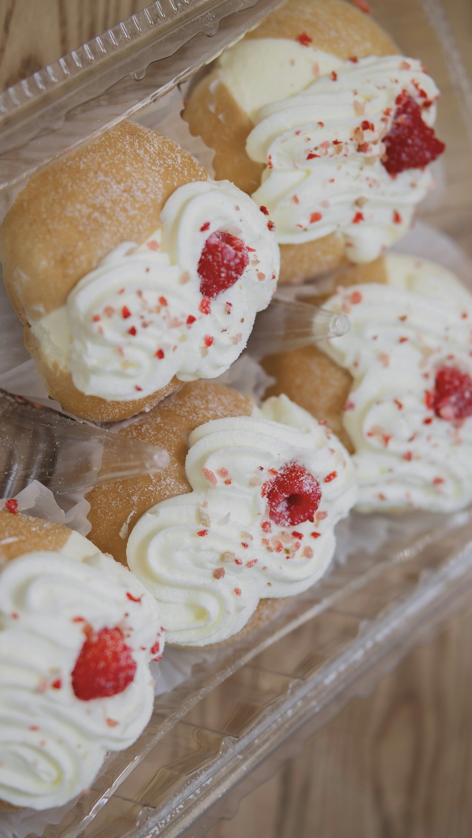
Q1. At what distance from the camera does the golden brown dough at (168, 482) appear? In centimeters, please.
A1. I'd estimate 28.5 cm.

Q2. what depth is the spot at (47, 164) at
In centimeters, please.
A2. I'd estimate 26.5 cm.

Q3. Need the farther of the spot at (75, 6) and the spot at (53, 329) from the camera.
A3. The spot at (75, 6) is the farther one.

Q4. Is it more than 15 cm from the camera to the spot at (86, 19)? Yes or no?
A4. Yes.

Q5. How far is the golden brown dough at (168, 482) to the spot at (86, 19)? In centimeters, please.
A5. I'd say 13.9 cm.

